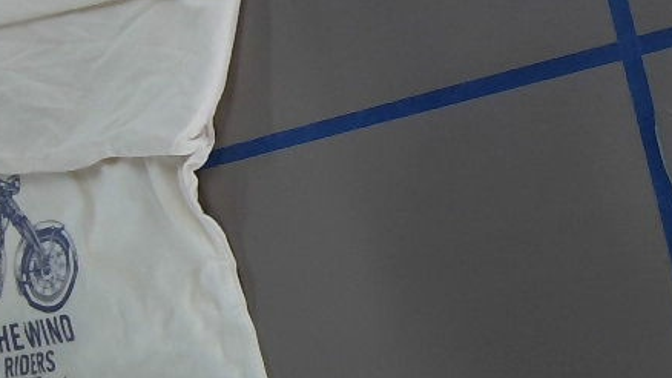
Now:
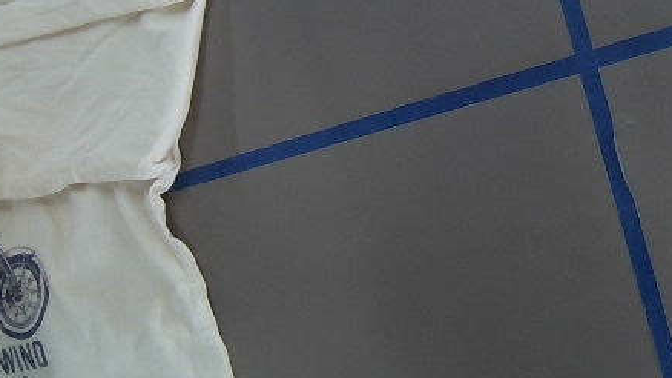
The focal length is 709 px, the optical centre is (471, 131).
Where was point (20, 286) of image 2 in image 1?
[49, 260]
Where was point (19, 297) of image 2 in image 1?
[47, 270]
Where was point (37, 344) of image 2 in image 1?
[64, 319]
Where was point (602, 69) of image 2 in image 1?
[645, 57]
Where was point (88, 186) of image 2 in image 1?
[120, 161]
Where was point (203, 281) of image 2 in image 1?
[233, 259]
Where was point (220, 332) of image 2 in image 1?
[249, 310]
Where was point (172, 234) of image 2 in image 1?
[204, 211]
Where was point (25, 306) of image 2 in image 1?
[53, 280]
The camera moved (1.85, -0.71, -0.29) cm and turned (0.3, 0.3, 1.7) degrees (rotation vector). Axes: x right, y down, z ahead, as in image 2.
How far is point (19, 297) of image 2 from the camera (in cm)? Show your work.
Match in image 1: (47, 270)
Lens distortion: small
Corrected for the turn = (47, 270) rotated by (-0.3, -0.3, -1.7) degrees = (46, 287)
Disparity in x = 46 - 19 = 27 px
Pixels from centre = 46 - 471 = -425 px
Depth = (focal length × move right - pixels from centre × move ahead) / disparity = (709 × 1.85 - (-425) × (-0.29)) / 27 = (1311.65 - 123.25) / 27 = 1188.4 / 27 = 44.0 cm
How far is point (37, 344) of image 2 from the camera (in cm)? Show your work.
Match in image 1: (64, 319)
Lens distortion: small
Corrected for the turn = (64, 319) rotated by (-0.3, -0.3, -1.7) degrees = (64, 336)
Disparity in x = 64 - 37 = 27 px
Pixels from centre = 64 - 471 = -407 px
Depth = (focal length × move right - pixels from centre × move ahead) / disparity = (709 × 1.85 - (-407) × (-0.29)) / 27 = (1311.65 - 118.03) / 27 = 1193.62 / 27 = 44.2 cm
